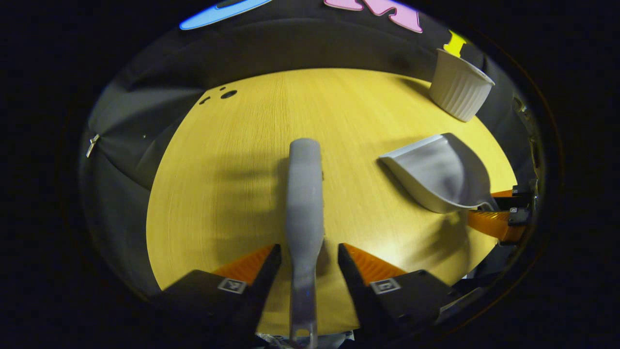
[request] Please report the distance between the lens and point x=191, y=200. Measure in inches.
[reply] 7.6
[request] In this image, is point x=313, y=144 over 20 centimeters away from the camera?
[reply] No
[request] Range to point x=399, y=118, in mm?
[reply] 263
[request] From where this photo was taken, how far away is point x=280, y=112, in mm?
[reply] 282
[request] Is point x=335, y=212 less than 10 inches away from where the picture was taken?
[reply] Yes
